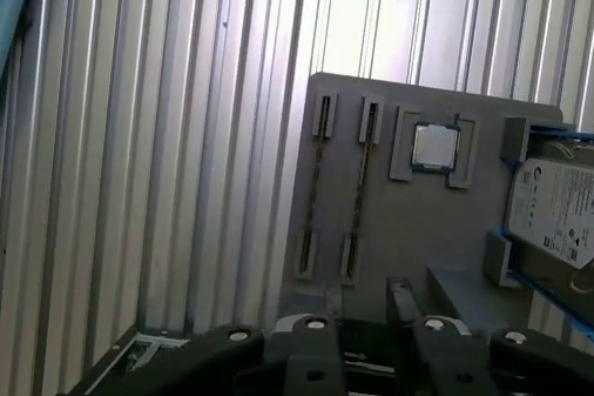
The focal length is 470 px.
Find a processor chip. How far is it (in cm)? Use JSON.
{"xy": [436, 147], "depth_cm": 35.8}
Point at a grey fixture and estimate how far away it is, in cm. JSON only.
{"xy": [343, 94], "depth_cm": 36.4}
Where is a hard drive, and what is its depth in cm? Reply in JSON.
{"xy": [572, 219], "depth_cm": 27.9}
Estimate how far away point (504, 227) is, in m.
0.368
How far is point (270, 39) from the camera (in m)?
0.371
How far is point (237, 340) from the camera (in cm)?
10.4
